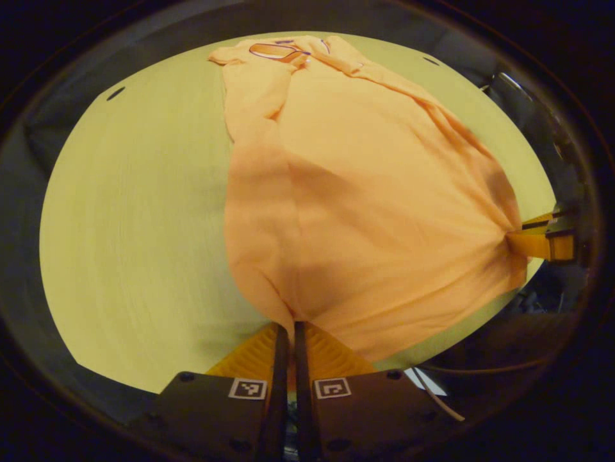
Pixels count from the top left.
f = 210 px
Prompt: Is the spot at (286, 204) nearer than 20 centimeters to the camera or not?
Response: Yep.

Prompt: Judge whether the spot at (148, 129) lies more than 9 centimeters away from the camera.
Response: Yep.

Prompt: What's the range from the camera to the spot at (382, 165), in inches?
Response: Approximately 6.6 inches.

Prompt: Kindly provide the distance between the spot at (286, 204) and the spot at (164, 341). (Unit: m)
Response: Approximately 0.179 meters.

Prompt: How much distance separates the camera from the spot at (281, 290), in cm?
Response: Approximately 14.0 centimeters.

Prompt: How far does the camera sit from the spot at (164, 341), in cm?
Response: Approximately 12.7 centimeters.

